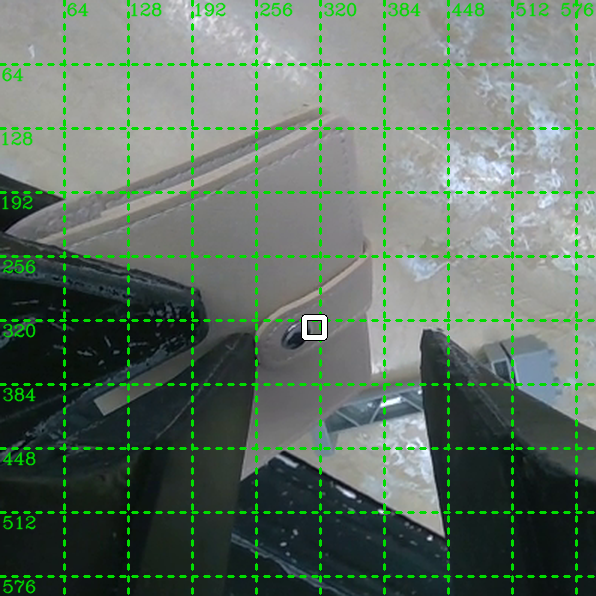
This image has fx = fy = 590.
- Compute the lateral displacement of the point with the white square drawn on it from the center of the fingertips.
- left: 0.5 cm
